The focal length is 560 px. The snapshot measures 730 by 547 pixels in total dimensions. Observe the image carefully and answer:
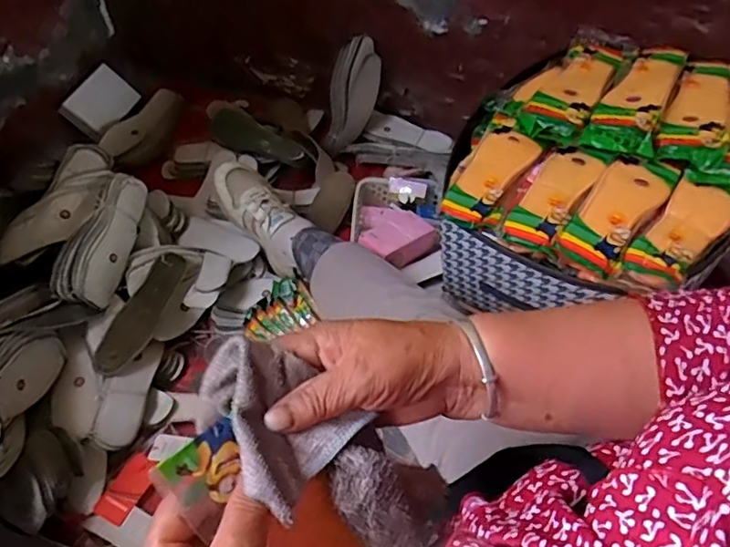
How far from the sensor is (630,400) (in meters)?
0.328

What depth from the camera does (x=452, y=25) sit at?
3.493 feet

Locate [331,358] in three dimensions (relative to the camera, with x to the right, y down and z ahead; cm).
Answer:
(-1.9, 4.8, 31.6)

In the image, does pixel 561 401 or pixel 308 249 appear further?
pixel 308 249

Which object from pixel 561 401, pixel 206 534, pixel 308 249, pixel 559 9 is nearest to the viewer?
pixel 206 534

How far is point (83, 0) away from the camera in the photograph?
4.015ft

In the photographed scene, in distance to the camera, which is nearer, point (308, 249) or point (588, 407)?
point (588, 407)

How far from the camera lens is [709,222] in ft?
2.090

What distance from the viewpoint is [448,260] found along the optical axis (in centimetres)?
78.2

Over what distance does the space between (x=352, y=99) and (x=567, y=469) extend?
97.0 centimetres

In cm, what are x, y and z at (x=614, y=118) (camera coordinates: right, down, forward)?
(31.5, -19.6, 70.8)

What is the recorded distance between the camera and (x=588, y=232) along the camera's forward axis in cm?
62.1

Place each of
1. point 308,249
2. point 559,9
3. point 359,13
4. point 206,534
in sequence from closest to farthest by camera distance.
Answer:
point 206,534 → point 308,249 → point 559,9 → point 359,13

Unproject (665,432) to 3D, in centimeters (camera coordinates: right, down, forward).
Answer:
(13.3, 7.1, 24.8)

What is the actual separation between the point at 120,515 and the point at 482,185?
660 millimetres

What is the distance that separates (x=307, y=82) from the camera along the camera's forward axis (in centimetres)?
128.5

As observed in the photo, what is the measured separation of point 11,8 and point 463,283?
0.994 meters

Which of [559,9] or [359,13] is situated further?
[359,13]

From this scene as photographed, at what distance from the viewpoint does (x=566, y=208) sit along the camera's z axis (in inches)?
25.87

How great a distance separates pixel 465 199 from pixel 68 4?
3.350ft

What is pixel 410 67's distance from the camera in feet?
3.791

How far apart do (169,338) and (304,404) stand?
25.91 inches

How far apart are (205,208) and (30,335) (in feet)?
1.292
